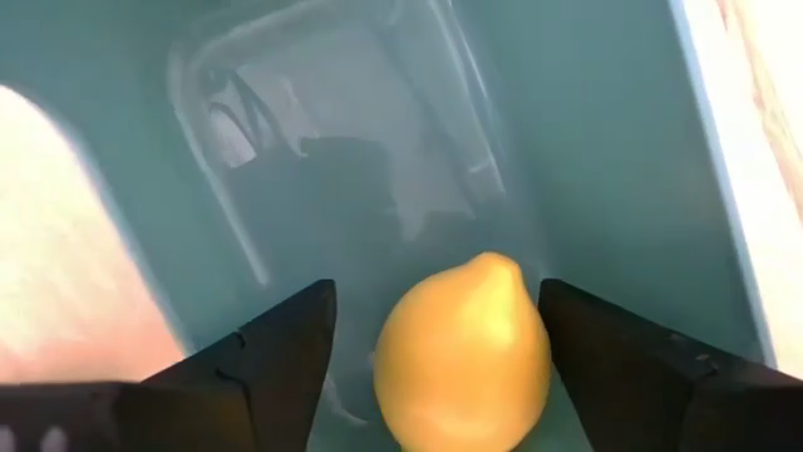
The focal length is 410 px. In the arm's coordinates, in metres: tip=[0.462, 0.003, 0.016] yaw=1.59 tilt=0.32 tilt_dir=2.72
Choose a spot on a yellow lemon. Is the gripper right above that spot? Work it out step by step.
Yellow lemon: pixel (461, 364)
Spot straight below the gripper: (442, 300)
Gap right in the picture ≈ -0.001 m
Gap up in the picture ≈ -0.009 m
Picture right, in the arm's axes = (cos(yaw), sin(yaw)) = (cos(1.59), sin(1.59)) = (-0.019, 1.000)
Picture up, in the arm's axes = (-sin(yaw), cos(yaw)) = (-1.000, -0.019)
Move = gap right × picture right + gap up × picture up = -0.001 × (-0.019, 1.000) + (-0.009) × (-1.000, -0.019) = (0.009, -0.001) m
Goal = tip + move = (0.462, 0.003) + (0.009, -0.001) = (0.471, 0.002) m
Length of the move = √(0.009² + (-0.001)²) = 0.009 m
Lined up (within 0.02 m)? 0.009 < 0.02, so yes
